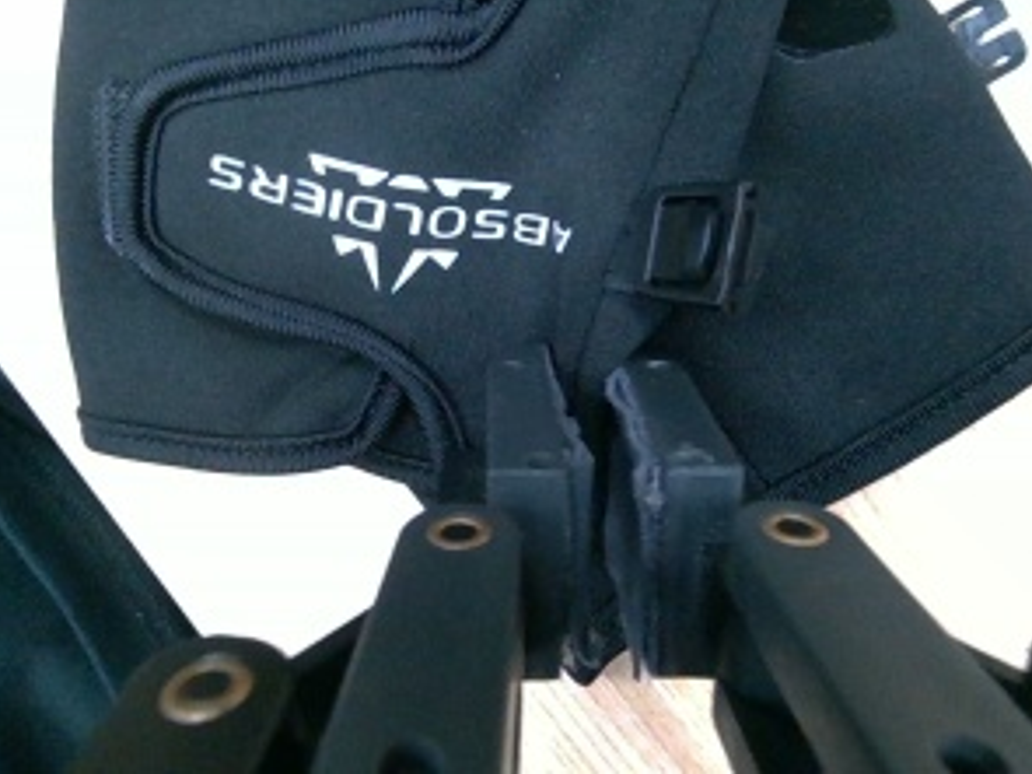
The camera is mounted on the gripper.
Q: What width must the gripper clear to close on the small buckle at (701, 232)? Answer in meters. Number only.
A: 0.011
